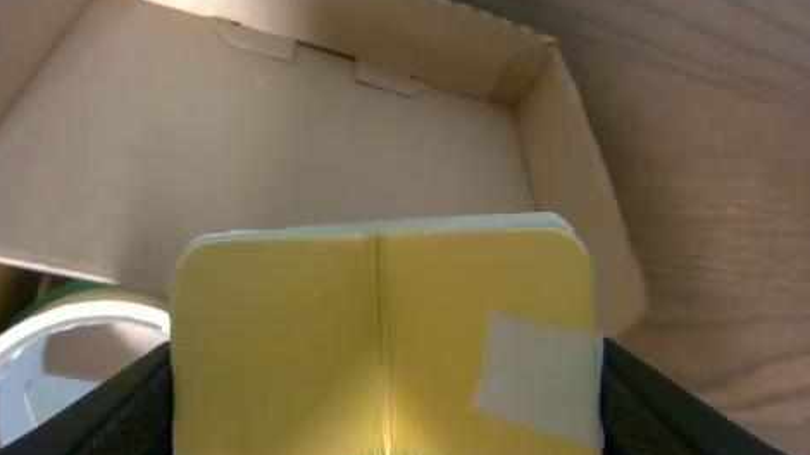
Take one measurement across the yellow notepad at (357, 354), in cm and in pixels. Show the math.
Real span: about 6.1 cm
Opposite edges: (173, 354), (600, 354)
Apparent span = 600 - 173 = 427 px
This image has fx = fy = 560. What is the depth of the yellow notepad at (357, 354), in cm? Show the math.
Depth = focal length * real span / apparent span = 560 * 6.1 / 427 = 8.0 cm
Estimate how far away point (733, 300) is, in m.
0.327
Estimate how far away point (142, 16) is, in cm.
22.3
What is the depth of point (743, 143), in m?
0.330
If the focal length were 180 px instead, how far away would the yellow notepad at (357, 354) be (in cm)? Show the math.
Depth = focal length * real span / apparent span = 180 * 6.1 / 427 = 2.6 cm
